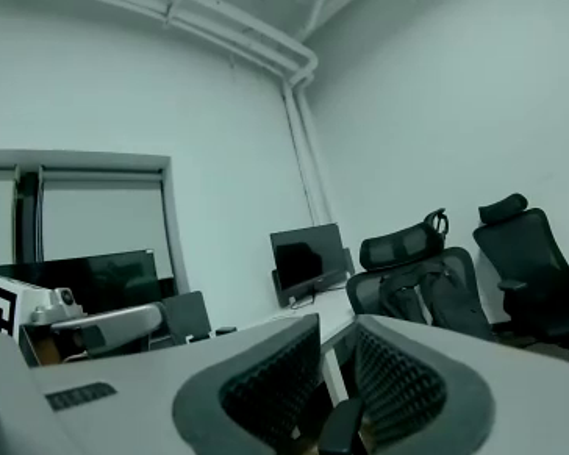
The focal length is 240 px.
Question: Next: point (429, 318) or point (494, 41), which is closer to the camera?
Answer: Looks like point (429, 318).

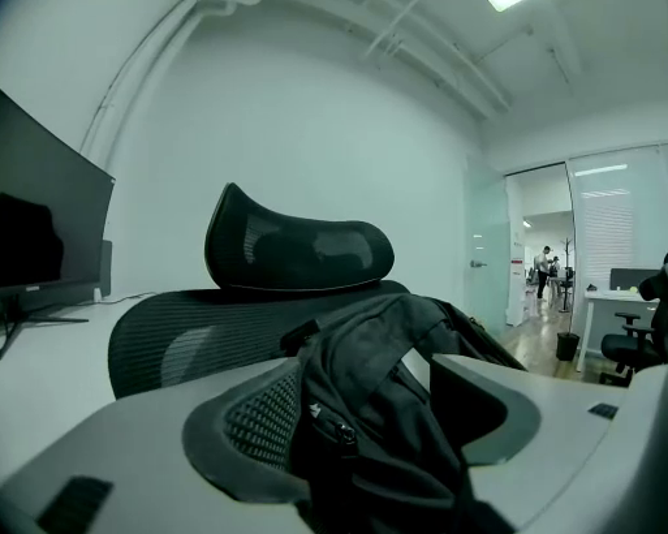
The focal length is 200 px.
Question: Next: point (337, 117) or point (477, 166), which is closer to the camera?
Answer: Looks like point (337, 117).

